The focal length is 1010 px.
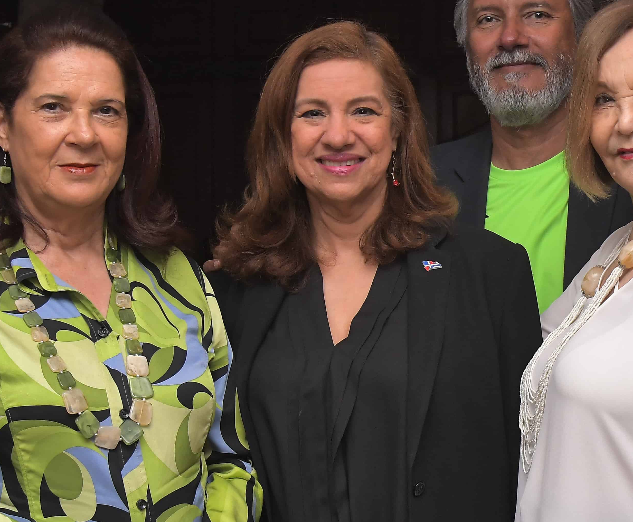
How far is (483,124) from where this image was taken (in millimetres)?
7346

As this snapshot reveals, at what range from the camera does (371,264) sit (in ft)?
6.87

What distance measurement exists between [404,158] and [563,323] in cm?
52

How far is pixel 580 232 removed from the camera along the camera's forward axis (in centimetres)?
239

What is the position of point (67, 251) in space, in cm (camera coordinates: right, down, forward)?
(-45, -2, 186)

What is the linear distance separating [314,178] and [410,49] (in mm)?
5488

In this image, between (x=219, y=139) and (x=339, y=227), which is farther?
(x=219, y=139)

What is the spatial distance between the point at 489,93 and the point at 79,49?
4.09 ft

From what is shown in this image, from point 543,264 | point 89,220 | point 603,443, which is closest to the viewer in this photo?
point 603,443

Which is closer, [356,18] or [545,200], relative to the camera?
[545,200]

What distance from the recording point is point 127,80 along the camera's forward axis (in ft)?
6.24

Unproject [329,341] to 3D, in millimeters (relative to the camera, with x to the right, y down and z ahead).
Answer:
(26, 159, 1980)

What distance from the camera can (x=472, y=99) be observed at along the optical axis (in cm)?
729

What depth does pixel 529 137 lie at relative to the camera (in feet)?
8.77

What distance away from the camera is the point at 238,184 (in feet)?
25.0

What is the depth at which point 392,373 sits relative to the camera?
74.6 inches

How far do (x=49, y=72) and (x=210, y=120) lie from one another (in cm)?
589

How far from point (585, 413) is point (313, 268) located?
712mm

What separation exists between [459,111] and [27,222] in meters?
5.83

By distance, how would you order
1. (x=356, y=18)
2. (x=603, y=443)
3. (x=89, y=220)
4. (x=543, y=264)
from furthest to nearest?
(x=356, y=18) > (x=543, y=264) > (x=89, y=220) > (x=603, y=443)

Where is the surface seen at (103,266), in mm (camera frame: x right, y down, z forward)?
(-394, 11, 1896)

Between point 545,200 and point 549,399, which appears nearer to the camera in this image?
point 549,399

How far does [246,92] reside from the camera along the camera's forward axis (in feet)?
24.9
